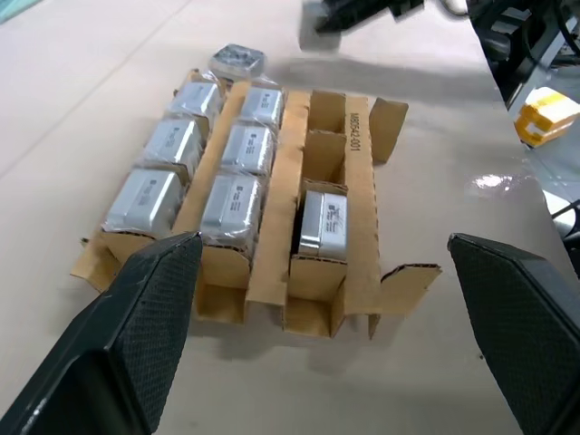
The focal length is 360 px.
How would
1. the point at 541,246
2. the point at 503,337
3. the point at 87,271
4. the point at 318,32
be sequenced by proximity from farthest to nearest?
the point at 318,32
the point at 541,246
the point at 87,271
the point at 503,337

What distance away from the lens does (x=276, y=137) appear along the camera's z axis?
22.2cm

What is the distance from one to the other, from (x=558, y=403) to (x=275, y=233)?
0.430 ft

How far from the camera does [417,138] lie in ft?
0.996

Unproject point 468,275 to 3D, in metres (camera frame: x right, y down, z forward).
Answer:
(0.047, 0.015, 0.093)

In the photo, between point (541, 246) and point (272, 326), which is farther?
point (541, 246)

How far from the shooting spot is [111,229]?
0.160 metres

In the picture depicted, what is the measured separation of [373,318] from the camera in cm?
16.3

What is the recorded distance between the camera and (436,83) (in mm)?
371

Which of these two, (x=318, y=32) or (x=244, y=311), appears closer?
(x=244, y=311)

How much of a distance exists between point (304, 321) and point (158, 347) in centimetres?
11.4

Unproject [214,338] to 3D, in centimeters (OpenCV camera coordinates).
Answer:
(-3.9, 6.0, 17.9)

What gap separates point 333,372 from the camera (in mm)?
172

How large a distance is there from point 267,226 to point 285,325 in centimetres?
4.9

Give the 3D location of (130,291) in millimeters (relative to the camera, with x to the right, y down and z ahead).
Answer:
(-30, 14, 66)

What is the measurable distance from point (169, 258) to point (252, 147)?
5.16 inches

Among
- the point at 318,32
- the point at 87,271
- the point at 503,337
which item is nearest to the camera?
the point at 503,337

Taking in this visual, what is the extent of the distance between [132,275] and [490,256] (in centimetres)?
8.0

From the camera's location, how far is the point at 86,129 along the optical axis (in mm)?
278

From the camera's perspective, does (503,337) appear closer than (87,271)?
Yes

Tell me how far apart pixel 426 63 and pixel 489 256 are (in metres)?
0.378

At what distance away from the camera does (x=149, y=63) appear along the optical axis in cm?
35.3

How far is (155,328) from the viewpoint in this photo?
0.229 feet
